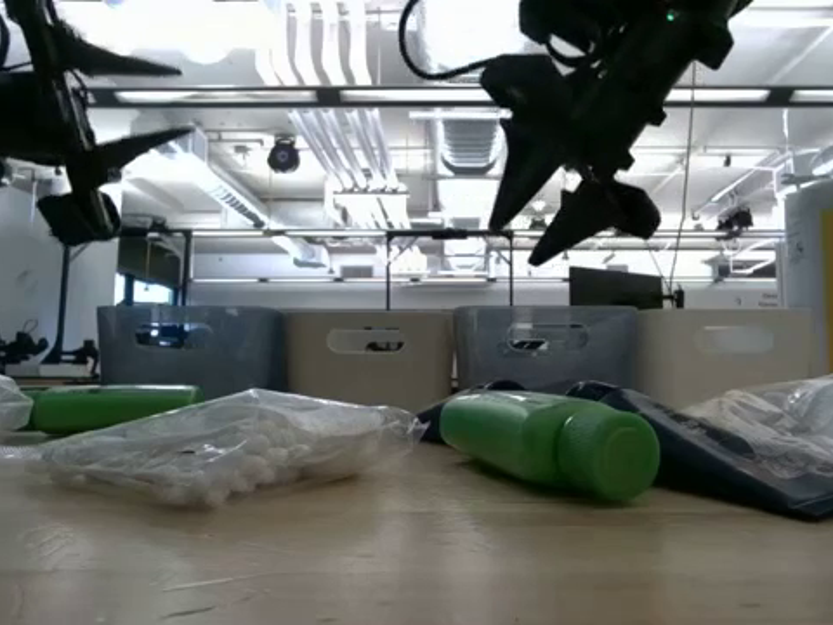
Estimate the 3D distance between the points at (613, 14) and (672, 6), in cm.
4.0
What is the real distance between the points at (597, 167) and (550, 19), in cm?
11.9
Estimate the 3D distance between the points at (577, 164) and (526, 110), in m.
0.064
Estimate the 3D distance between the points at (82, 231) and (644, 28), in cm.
43.1
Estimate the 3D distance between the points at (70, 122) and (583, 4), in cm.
38.6
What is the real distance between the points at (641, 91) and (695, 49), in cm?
5.8
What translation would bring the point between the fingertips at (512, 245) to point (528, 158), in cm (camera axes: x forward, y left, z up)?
-2.8, -0.8, 5.8
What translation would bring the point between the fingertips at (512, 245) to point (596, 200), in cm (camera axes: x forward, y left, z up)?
1.0, -6.5, 3.6
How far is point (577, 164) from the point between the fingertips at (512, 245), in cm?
7.8
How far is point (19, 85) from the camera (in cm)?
38.3
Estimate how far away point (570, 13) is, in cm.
41.8
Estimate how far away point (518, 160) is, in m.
0.406
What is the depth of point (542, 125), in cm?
36.9
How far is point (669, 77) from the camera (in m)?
0.406
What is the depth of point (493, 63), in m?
0.379
